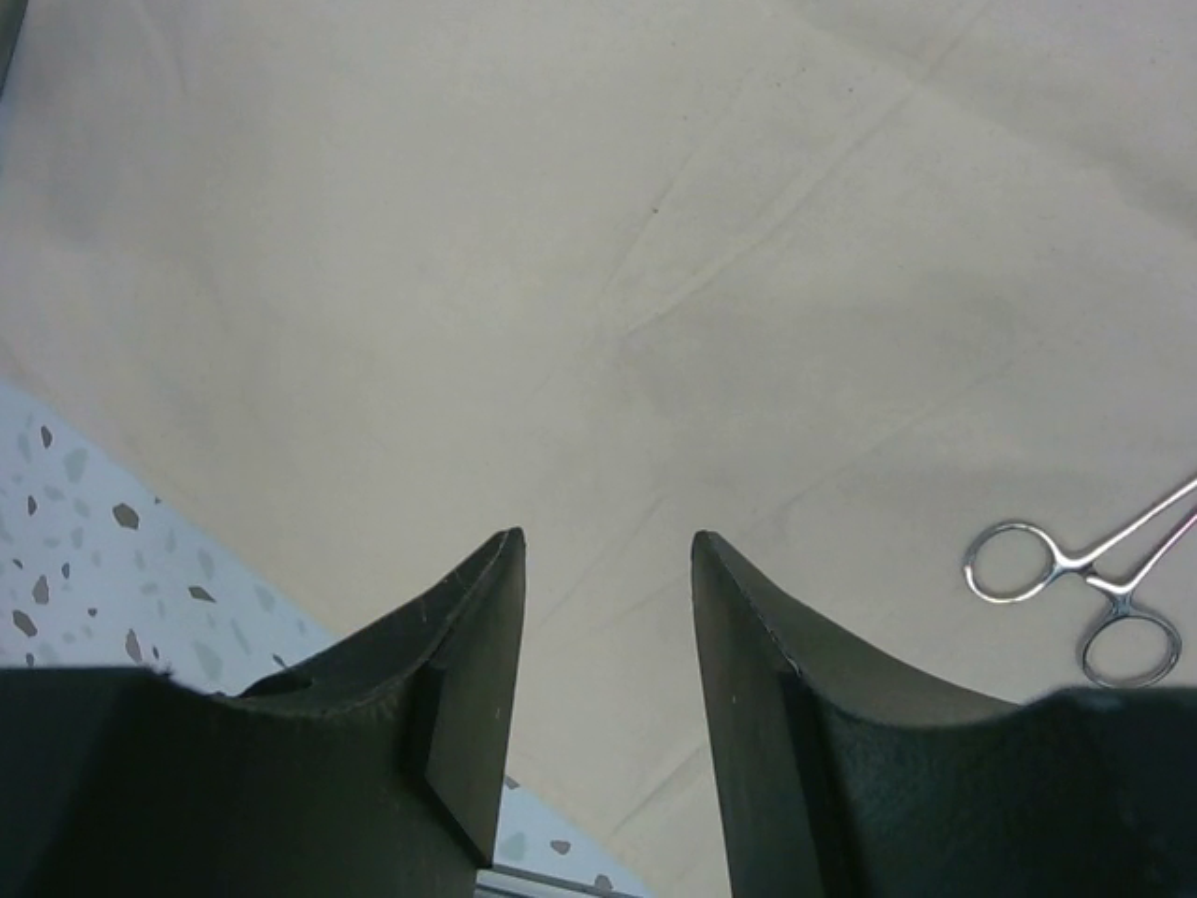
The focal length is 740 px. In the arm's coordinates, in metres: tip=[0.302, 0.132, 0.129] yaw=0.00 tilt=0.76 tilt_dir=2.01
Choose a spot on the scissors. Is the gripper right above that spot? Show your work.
Scissors: pixel (1067, 562)
Spot straight below the gripper: (733, 450)
Error right in the image: about 0.104 m
Error up in the image: about -0.028 m
Image right, in the arm's axes = (cos(yaw), sin(yaw)) = (cos(0.00), sin(0.00)) = (1.000, 0.000)
Image up, in the arm's axes = (-sin(yaw), cos(yaw)) = (0.000, 1.000)
Move = error right * image right + error up * image up = 0.104 * (1.000, 0.000) + (-0.028) * (0.000, 1.000) = (0.104, -0.028) m
New position = tip + move = (0.302, 0.132) + (0.104, -0.028) = (0.406, 0.104) m
Distance to move = sqrt(0.104^2 + (-0.028)^2) = 0.108 m
Lined up (within 0.02 m)? 0.108 >= 0.02, so no
